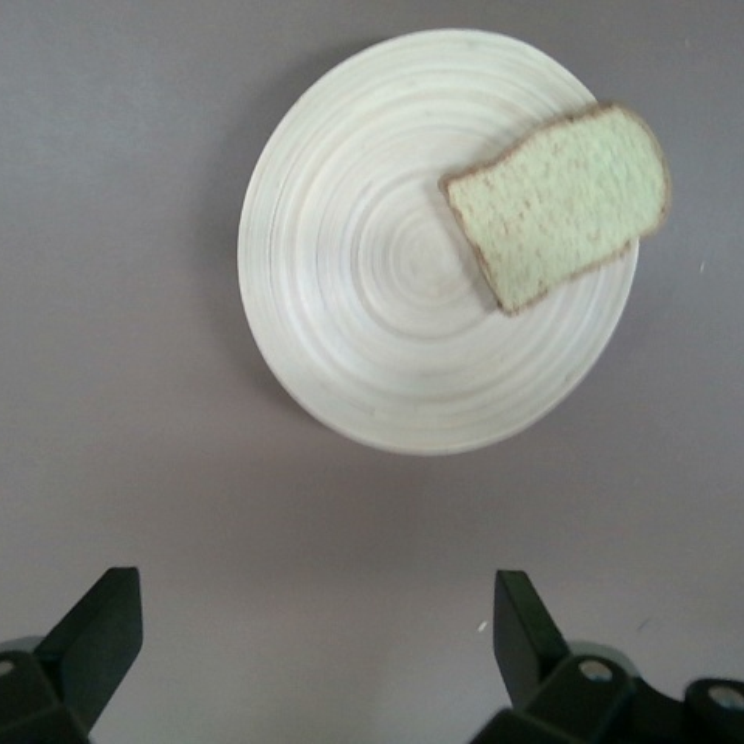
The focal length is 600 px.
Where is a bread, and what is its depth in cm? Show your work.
Position in the image: (555, 208)
Edges: (530, 132), (601, 266)
Size in pixels = √((601 − 530)² + (266 − 132)²) = 152 px
Real size ≈ 11.3 cm
Distance from the camera = focal length × real size / size in pixels = 600 × 11.3 / 152 = 44.6 cm
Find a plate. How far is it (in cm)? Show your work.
Position in the image: (378, 326)
Edges: (371, 47), (491, 443)
Size in pixels = √((491 − 371)² + (443 − 47)²) = 414 px
Real size ≈ 30.6 cm
Distance from the camera = focal length × real size / size in pixels = 600 × 30.6 / 414 = 44.3 cm
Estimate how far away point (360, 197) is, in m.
0.444
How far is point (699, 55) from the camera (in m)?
0.471
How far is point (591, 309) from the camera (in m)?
0.479
